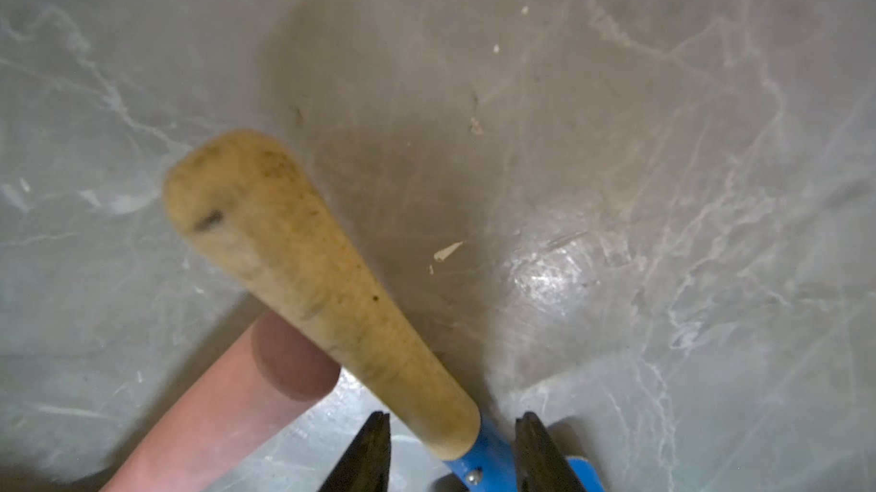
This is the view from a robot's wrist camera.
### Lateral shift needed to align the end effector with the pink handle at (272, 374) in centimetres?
4.1 centimetres to the left

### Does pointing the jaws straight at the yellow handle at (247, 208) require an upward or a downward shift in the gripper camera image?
up

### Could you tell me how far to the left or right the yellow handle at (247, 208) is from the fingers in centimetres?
3.3 centimetres to the left

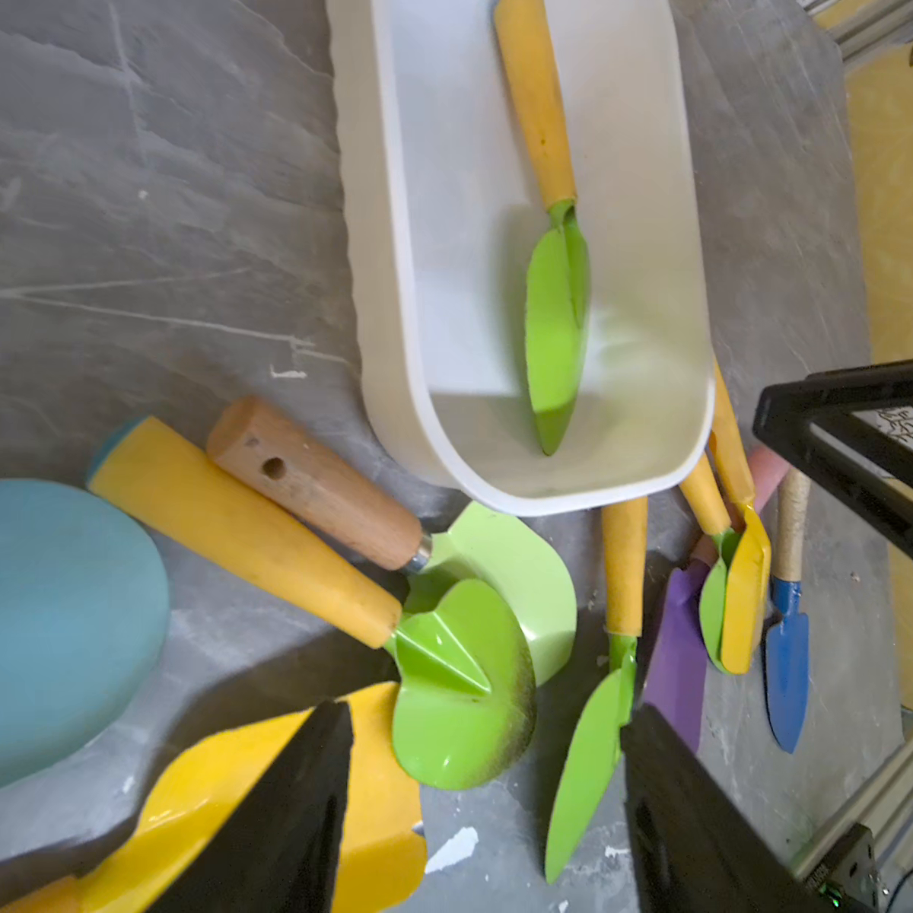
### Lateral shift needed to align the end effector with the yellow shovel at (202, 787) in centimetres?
8.5 centimetres to the left

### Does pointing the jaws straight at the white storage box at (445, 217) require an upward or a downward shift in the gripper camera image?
up

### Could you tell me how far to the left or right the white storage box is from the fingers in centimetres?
1.3 centimetres to the left

